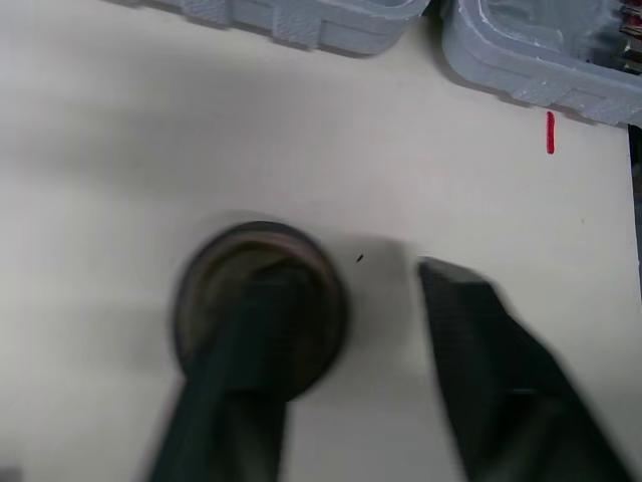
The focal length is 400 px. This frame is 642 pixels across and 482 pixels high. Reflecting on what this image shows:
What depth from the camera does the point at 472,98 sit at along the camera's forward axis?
126mm

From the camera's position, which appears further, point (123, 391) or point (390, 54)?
point (390, 54)

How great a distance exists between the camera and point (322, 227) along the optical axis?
10.7cm

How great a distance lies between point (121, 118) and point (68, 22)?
0.031 metres

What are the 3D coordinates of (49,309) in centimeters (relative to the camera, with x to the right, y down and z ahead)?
(-6.4, 1.7, 9.0)

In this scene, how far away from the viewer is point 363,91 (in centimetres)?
11.8

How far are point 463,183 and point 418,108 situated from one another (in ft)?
0.088

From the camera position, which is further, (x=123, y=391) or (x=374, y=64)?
(x=374, y=64)

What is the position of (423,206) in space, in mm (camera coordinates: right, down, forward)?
(29, -9, 115)

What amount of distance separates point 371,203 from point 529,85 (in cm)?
6.1

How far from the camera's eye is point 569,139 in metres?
0.132

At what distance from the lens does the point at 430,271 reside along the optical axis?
0.304 feet

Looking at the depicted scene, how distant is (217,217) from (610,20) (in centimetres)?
15.4

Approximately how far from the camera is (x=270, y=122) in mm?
111

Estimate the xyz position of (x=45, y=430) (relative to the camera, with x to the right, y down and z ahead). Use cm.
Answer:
(-6.1, 4.2, 8.5)

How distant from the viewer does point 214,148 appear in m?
0.106

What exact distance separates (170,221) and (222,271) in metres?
0.019

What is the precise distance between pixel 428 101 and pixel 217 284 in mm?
84

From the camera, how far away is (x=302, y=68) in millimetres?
116

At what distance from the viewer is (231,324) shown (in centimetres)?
6.7
